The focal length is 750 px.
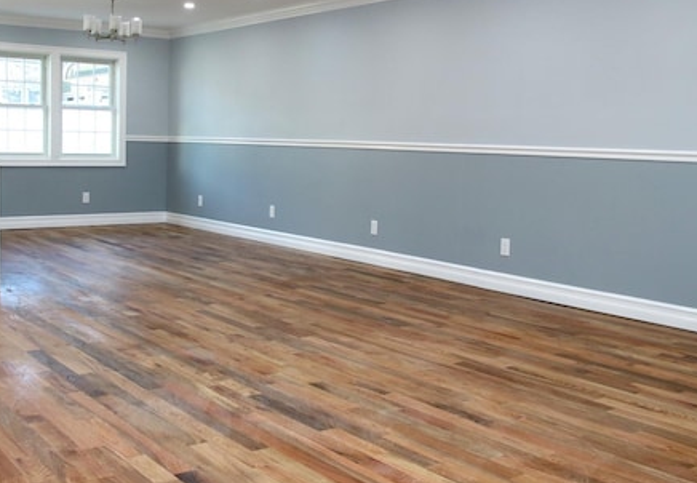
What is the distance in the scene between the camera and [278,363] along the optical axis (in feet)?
12.6

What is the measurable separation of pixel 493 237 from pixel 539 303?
0.67m

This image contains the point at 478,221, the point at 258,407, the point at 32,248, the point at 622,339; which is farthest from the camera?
the point at 32,248

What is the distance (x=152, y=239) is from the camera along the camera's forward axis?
8264mm

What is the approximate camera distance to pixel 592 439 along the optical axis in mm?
3028

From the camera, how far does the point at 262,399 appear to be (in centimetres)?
333

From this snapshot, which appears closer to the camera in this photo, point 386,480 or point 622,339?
point 386,480

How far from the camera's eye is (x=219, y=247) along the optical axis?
7778mm

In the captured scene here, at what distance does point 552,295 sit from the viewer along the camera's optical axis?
18.2ft

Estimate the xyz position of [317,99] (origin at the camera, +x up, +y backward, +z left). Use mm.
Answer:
(1431, -7541, 316)

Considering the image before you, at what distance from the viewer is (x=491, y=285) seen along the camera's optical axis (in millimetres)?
5940

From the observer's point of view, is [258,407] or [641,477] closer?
[641,477]

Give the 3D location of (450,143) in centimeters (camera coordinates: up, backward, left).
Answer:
(82, -623, -84)

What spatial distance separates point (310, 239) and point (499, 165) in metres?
2.44

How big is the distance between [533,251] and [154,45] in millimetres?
6077

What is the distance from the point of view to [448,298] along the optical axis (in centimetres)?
559

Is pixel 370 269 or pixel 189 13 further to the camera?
pixel 189 13

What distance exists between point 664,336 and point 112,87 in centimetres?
734

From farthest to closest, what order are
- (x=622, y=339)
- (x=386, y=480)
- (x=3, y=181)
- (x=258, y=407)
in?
(x=3, y=181)
(x=622, y=339)
(x=258, y=407)
(x=386, y=480)

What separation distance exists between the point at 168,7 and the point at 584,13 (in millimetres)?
4452

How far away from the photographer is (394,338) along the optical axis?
14.5ft

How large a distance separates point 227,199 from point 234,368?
17.2 ft

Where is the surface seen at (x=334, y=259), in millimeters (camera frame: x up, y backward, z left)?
(-173, -7205, 132)
